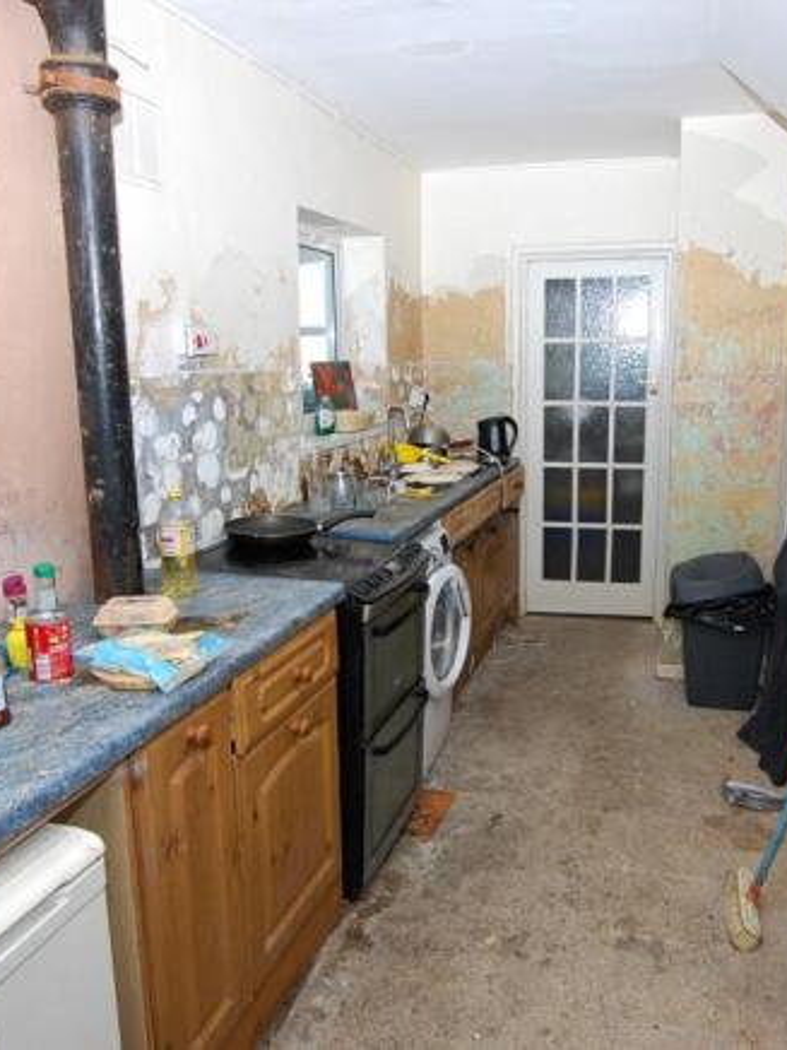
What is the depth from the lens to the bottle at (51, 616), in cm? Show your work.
Edges: (44, 561), (53, 684)
Real size parallel to the image plane ≈ 22.3 cm
Size in pixels = √((53 - 44)² + (684 - 561)²) = 123 px
Focal length ≈ 830 px
Depth = focal length × real size / size in pixels = 830 × 22.3 / 123 = 150.5 cm
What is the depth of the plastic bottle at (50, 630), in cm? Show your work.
Edges: (43, 561), (53, 684)
Real size parallel to the image plane ≈ 22.3 cm
Size in pixels = √((53 - 43)² + (684 - 561)²) = 123 px
Depth = focal length × real size / size in pixels = 830 × 22.3 / 123 = 150.5 cm
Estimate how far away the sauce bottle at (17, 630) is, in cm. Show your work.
Edges: (15, 572), (19, 674)
Real size parallel to the image plane ≈ 18.6 cm
Size in pixels = √((19 - 15)² + (674 - 572)²) = 102 px
Depth = focal length × real size / size in pixels = 830 × 18.6 / 102 = 151.4 cm
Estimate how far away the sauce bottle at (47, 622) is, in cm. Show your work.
Edges: (44, 561), (53, 684)
Real size parallel to the image plane ≈ 22.4 cm
Size in pixels = √((53 - 44)² + (684 - 561)²) = 123 px
Depth = focal length × real size / size in pixels = 830 × 22.4 / 123 = 151.2 cm
